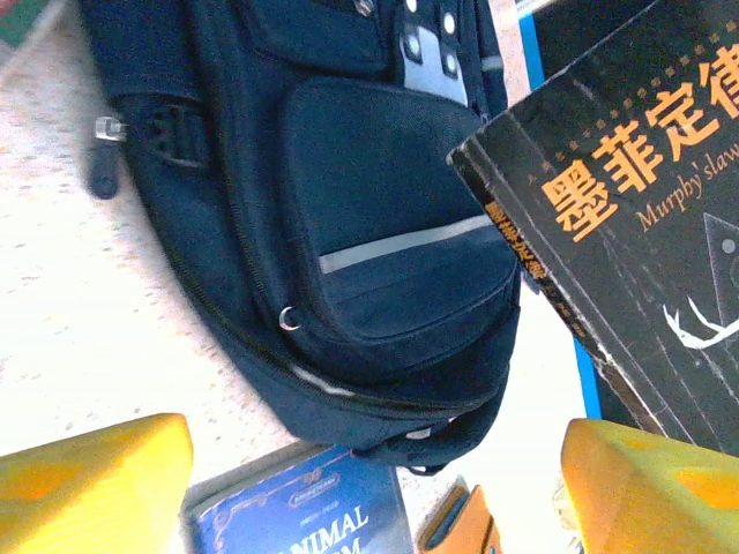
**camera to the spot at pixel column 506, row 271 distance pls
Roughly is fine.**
0.36 m.

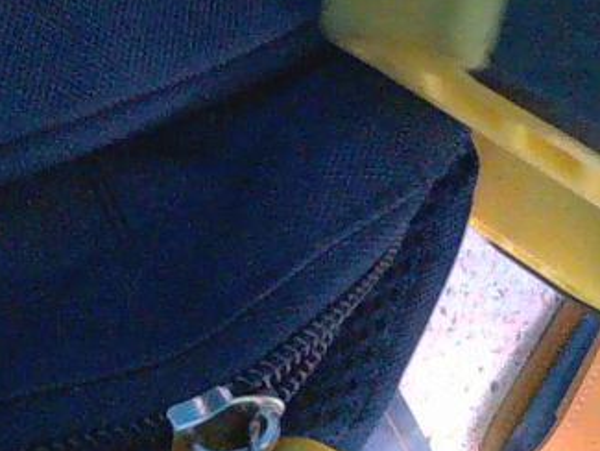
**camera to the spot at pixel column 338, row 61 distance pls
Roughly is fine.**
0.10 m.

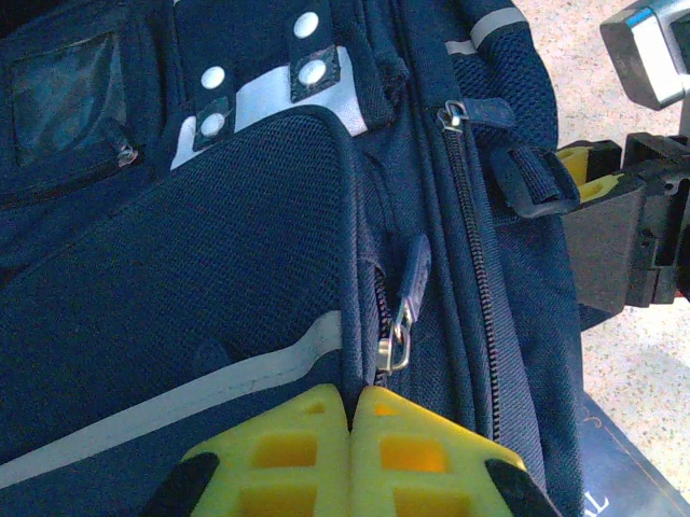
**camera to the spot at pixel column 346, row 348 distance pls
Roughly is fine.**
0.09 m.

